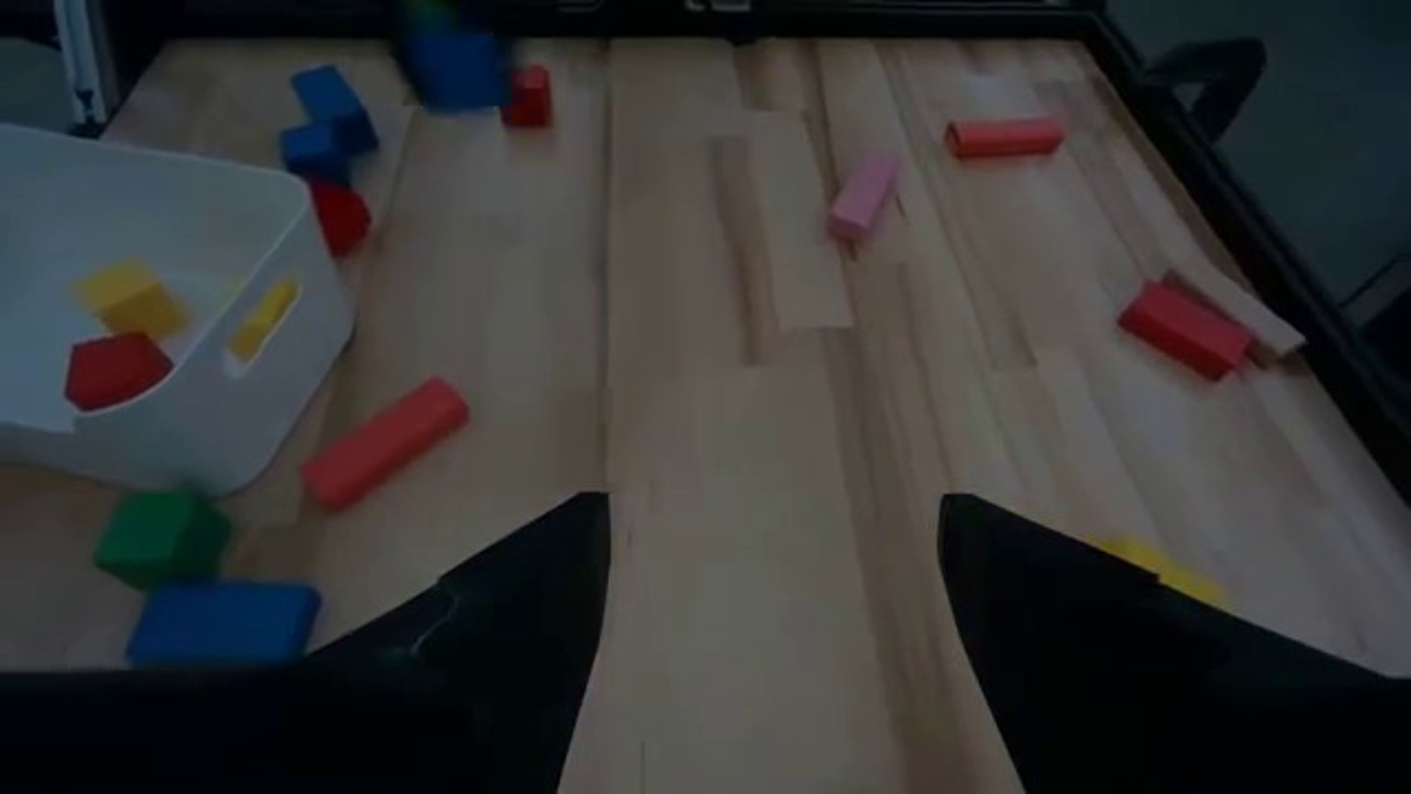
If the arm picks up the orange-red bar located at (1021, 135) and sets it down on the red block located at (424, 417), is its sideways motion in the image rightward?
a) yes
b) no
b
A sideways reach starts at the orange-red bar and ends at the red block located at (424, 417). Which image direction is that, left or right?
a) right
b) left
b
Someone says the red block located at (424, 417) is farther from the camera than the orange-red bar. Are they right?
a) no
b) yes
a
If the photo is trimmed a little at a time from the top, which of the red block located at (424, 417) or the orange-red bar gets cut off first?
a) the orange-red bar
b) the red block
a
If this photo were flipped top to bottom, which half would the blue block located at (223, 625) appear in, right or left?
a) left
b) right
a
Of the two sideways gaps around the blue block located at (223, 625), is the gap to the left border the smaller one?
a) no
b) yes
b
